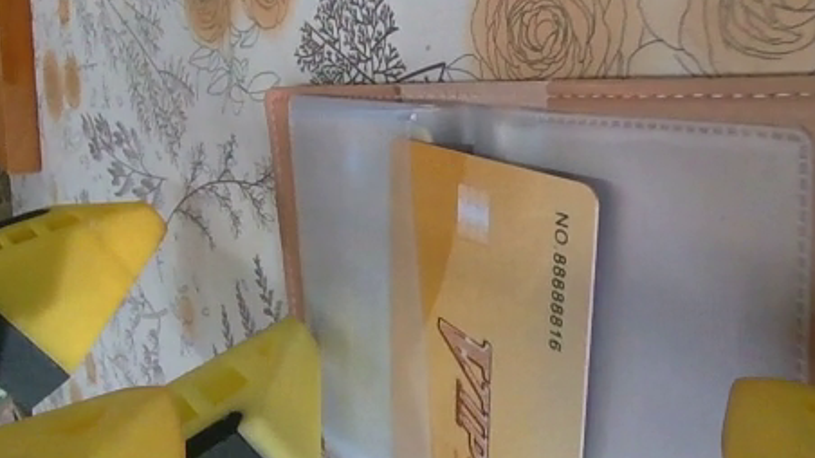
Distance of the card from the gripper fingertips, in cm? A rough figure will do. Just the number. 4
